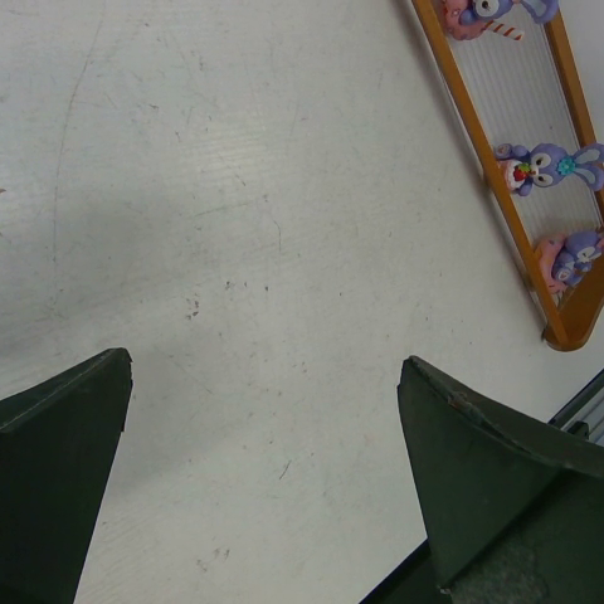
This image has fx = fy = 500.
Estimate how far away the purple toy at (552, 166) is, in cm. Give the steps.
Real size ≈ 3.4 cm
Edge pixels: (552, 144), (552, 185)
Size in pixels = 185 − 144 = 41 px
Distance = focal length × real size / size in pixels = 500 × 3.4 / 41 = 41.5 cm
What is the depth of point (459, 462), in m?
0.097
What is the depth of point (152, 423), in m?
0.265
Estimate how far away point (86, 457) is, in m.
0.118
